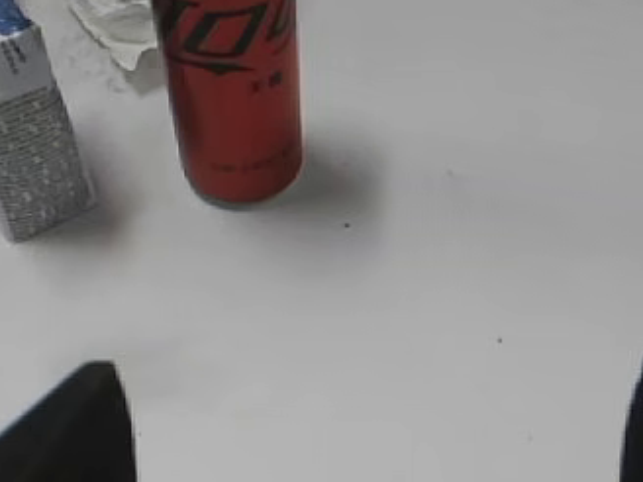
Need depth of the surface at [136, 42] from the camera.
19.5 inches
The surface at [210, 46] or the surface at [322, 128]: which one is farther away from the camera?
the surface at [322, 128]
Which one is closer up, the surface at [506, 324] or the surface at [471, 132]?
the surface at [506, 324]
